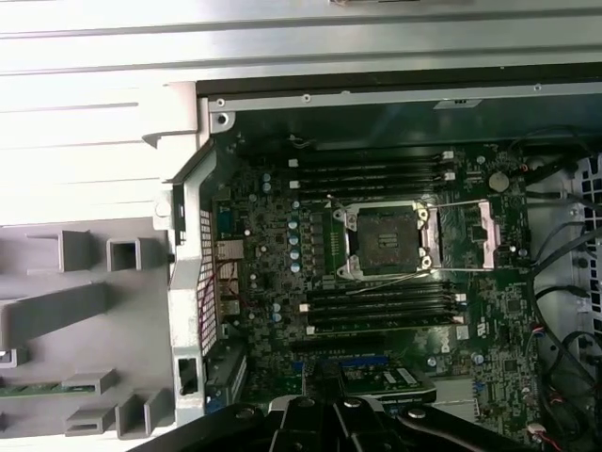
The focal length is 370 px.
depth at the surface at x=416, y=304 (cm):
35.9
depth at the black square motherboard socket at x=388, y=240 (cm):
36.2
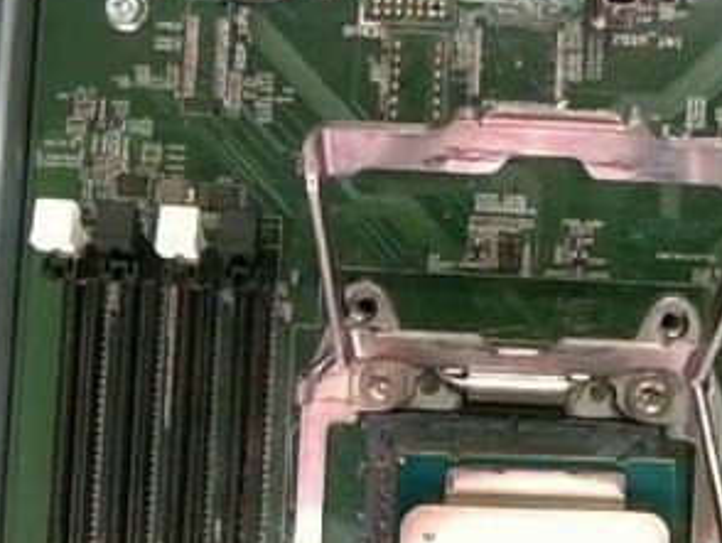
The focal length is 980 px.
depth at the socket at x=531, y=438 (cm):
16.1
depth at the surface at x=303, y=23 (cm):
17.8
